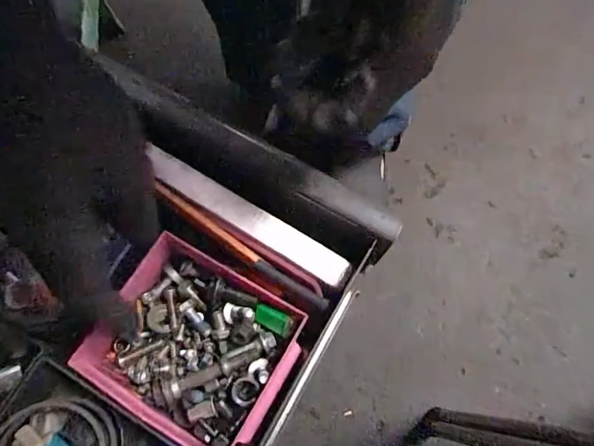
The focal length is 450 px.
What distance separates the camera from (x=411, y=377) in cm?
72.2

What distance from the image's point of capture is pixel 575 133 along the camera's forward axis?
866 mm

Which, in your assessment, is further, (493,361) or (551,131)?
(551,131)

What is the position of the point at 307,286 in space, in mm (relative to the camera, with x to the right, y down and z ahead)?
(7, 45, 320)

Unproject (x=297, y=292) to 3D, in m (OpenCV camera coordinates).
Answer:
(0.000, 0.049, 0.318)

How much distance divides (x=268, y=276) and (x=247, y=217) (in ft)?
0.148

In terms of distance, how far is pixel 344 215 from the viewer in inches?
12.42

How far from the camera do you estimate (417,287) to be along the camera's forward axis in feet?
2.537

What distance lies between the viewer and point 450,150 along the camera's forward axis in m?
0.848

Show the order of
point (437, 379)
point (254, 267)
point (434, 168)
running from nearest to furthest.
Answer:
point (254, 267), point (437, 379), point (434, 168)

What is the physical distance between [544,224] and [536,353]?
221 mm

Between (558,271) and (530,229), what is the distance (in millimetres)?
81

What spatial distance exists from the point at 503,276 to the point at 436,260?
11.3cm

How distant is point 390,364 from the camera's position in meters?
0.738

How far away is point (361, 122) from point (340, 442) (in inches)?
23.95

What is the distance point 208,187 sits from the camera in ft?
1.069

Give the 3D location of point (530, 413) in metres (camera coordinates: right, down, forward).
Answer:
(0.351, 0.287, 0.698)

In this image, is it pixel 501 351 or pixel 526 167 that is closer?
pixel 501 351

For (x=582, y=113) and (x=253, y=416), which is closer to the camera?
(x=253, y=416)

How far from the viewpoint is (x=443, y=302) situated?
76.6 cm

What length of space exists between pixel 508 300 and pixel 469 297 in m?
0.064

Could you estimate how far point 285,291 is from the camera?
0.319 metres

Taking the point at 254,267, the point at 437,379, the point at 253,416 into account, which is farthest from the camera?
the point at 437,379
